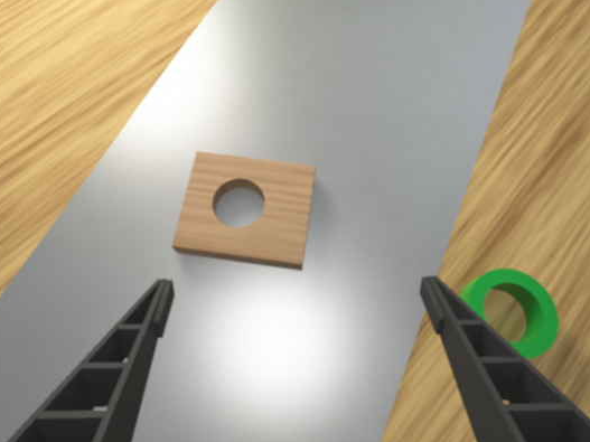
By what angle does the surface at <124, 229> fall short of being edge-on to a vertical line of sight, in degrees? 90 deg
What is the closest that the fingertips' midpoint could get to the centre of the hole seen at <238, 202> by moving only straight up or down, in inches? 3in
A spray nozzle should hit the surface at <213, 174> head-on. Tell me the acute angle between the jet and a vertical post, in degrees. 0 deg
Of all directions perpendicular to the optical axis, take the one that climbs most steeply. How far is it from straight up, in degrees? 70 deg
